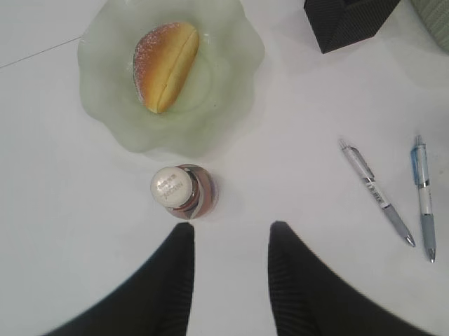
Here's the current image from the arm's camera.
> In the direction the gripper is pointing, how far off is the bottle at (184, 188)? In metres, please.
0.141 metres
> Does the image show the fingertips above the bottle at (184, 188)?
no
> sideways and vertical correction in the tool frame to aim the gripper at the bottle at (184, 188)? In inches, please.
left 1.4 inches, down 1.9 inches
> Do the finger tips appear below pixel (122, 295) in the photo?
no
